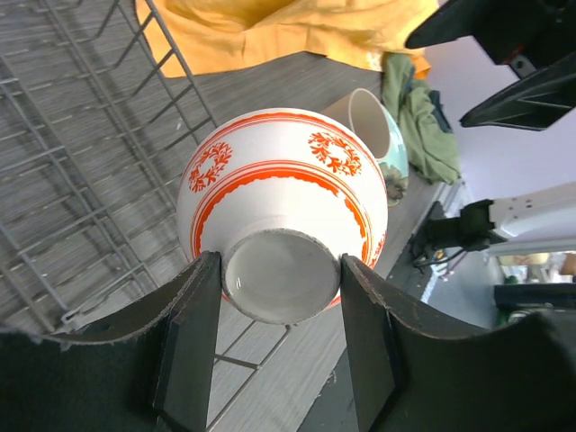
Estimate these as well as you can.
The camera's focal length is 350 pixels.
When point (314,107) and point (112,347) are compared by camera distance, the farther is point (314,107).
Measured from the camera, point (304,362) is 45.2 centimeters away.
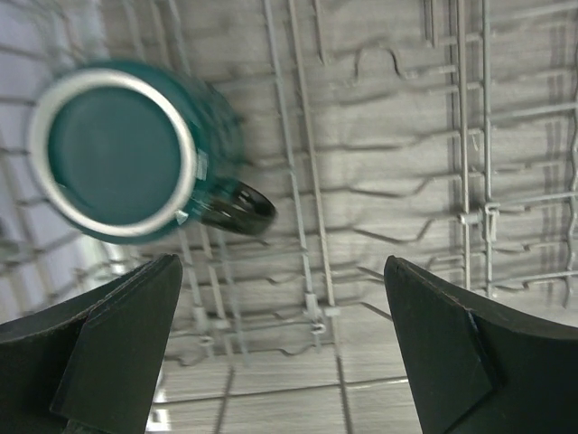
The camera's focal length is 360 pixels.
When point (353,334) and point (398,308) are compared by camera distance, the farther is point (353,334).
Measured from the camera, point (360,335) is 28.0 centimeters away.
